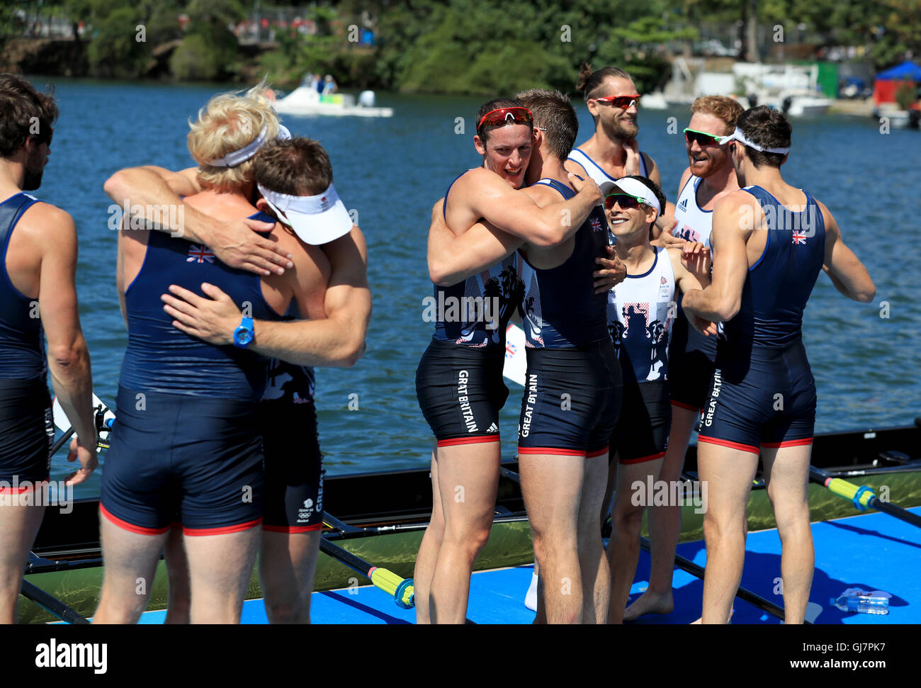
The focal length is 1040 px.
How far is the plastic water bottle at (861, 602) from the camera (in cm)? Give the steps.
Opposite edges: (832, 600), (888, 607)
Real size ≈ 28.3 cm
Apparent size = √((888 - 832)² + (607 - 600)²) = 56 px
Depth = focal length · real size / apparent size = 1040 · 28.3 / 56 = 525.6 cm
